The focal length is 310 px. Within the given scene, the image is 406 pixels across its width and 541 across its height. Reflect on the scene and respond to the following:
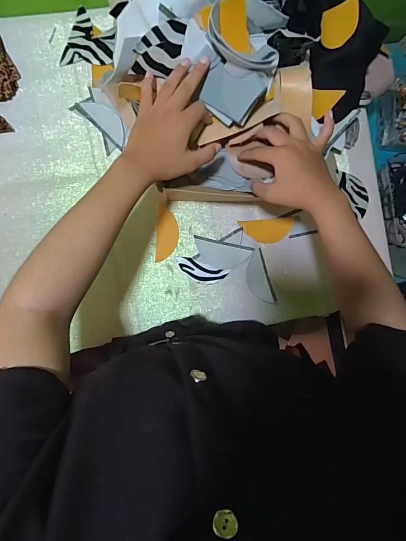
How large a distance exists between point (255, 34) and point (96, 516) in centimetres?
53.8

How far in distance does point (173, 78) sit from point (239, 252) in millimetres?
304

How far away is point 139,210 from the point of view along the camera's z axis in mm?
566

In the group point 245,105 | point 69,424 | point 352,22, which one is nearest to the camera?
point 69,424

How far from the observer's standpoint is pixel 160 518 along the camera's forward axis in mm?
187

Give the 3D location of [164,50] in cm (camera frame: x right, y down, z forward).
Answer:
(-4.6, -26.5, 37.9)

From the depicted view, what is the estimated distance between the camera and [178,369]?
0.275 m

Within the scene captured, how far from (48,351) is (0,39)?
0.561 meters

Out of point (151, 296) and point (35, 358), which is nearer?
point (35, 358)

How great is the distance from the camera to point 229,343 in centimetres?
34.4

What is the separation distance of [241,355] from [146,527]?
0.163m

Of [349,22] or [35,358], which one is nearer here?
[35,358]

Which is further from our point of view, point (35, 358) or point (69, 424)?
point (35, 358)

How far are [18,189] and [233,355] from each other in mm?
471

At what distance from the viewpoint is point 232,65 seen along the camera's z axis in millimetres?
377

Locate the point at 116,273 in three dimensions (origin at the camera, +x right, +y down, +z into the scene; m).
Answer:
(-0.156, 0.006, 0.568)

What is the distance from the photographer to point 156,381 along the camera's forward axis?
26.5 cm

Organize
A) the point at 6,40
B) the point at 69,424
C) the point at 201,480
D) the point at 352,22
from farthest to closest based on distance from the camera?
1. the point at 6,40
2. the point at 352,22
3. the point at 69,424
4. the point at 201,480

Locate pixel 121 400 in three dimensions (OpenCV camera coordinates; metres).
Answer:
(-0.066, 0.105, 0.254)

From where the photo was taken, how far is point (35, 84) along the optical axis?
540 mm

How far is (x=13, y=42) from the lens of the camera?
1.746 ft

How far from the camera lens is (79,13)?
53.7 cm

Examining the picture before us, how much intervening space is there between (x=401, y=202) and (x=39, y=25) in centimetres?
78.4
